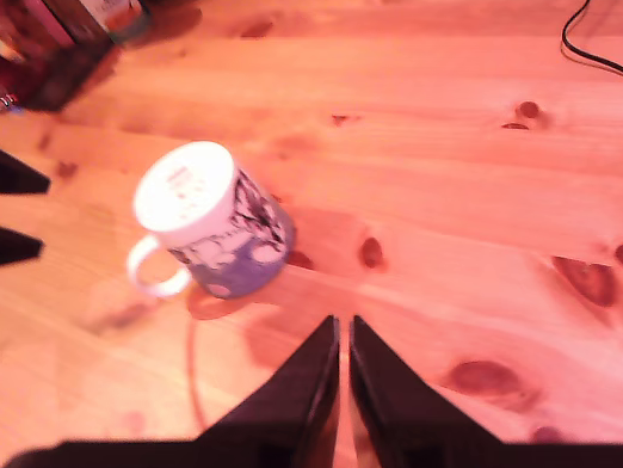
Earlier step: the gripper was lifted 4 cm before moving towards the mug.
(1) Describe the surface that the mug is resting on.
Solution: It is resting on a wooden surface with visible grain and dark knots.
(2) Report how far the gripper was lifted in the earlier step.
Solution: 4 cm
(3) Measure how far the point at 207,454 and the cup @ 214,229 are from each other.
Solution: Straight line: 28.7 cm.
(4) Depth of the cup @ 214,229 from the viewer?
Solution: 33.8 cm.
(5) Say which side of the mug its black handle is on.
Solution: The handle is white, on the left.
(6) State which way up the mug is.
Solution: The mug is upside down, with its base facing up.
